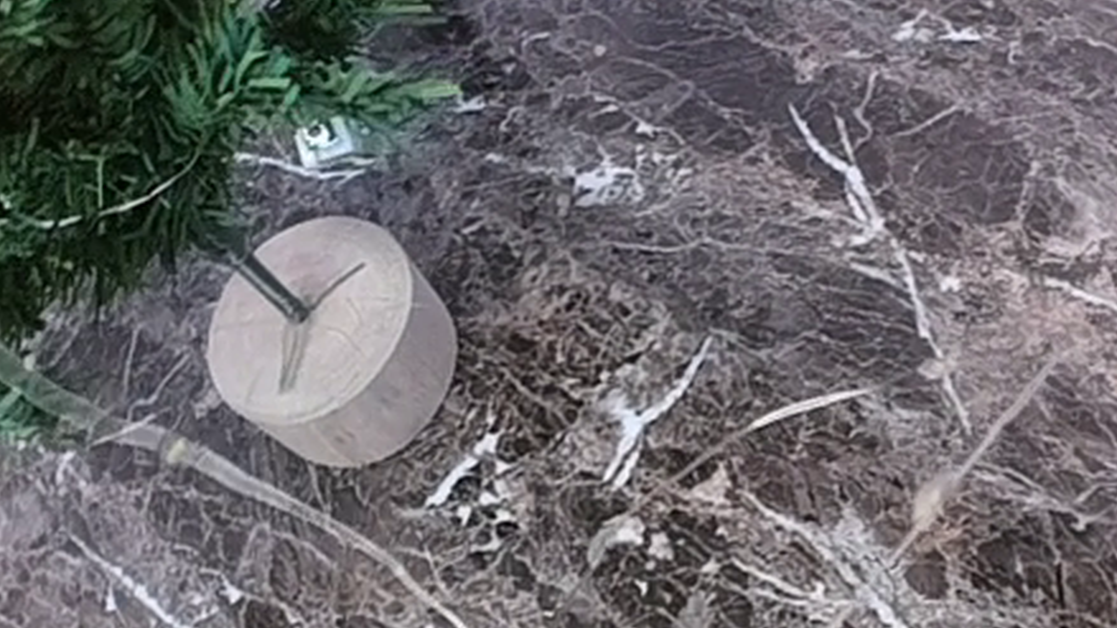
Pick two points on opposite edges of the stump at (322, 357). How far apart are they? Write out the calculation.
Actual size ≈ 8.6 cm
Opposite edges: (256, 424), (414, 265)
Apparent size = √((414 - 256)² + (424 - 265)²) = 224 px
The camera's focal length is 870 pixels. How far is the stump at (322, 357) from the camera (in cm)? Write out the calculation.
Distance from the camera = focal length × actual size / apparent size = 870 × 8.6 / 224 = 33.4 cm
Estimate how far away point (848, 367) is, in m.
0.318
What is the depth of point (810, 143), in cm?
36.7
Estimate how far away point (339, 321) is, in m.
0.325
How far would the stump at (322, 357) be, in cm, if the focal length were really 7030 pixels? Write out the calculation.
Distance from the camera = focal length × actual size / apparent size = 7030 × 8.6 / 224 = 269.9 cm
